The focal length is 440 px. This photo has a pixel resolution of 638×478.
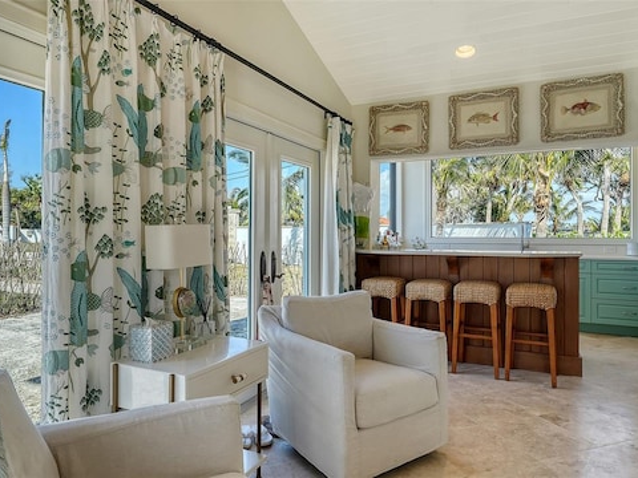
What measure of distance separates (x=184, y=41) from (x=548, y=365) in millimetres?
3733

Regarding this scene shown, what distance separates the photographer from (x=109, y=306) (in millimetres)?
1841

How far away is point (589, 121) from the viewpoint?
386cm

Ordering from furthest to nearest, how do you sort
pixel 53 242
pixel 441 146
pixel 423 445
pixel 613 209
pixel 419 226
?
1. pixel 419 226
2. pixel 613 209
3. pixel 441 146
4. pixel 423 445
5. pixel 53 242

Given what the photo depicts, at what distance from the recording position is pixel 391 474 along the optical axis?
7.12 ft

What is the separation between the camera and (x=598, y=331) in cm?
521

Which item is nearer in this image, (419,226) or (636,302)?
(636,302)

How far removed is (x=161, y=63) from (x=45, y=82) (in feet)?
2.03

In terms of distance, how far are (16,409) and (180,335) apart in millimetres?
1003

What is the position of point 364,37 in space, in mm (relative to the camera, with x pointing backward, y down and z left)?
(-3745, -1720, -393)

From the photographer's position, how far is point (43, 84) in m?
1.82

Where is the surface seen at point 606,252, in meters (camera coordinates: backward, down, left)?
(-5.56, 0.18, -3.67)

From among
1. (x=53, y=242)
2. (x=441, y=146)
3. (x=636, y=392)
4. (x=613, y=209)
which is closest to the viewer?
(x=53, y=242)

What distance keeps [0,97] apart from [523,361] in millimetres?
4083

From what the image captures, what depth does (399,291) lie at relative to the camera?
13.5 feet

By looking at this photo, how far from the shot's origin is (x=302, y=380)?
7.13 ft

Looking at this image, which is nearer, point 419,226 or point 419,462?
point 419,462

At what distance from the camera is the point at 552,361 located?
344cm

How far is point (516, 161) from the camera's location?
5.99 m

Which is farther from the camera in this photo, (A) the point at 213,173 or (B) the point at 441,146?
(B) the point at 441,146

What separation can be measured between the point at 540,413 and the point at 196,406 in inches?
98.0

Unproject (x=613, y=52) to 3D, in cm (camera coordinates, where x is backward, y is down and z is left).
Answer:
(-359, -154, -243)

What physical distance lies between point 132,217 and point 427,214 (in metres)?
5.23
